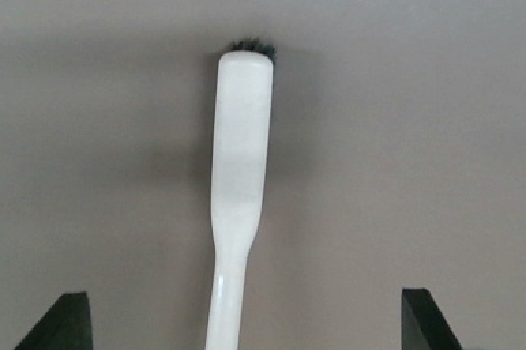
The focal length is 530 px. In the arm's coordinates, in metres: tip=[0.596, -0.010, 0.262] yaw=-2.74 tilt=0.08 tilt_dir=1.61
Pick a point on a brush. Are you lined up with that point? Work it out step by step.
Brush: pixel (243, 104)
Going straight down, the gripper lands at: (273, 119)
Offset right in the picture ≈ -0.019 m
Offset up in the picture ≈ 0.022 m
Picture right, in the arm's axes = (cos(yaw), sin(yaw)) = (cos(-2.74), sin(-2.74)) = (-0.920, -0.391)
Picture up, in the arm's axes = (-sin(yaw), cos(yaw)) = (0.391, -0.920)
Move = offset right × picture right + offset up × picture up = -0.019 × (-0.920, -0.391) + 0.022 × (0.391, -0.920) = (0.026, -0.013) m
Target = tip + move = (0.596, -0.010) + (0.026, -0.013) = (0.622, -0.023) m
Length of the move = √(0.026² + (-0.013)²) = 0.029 m
Lined up (within 0.02 m)? 0.029 ≥ 0.02, so no
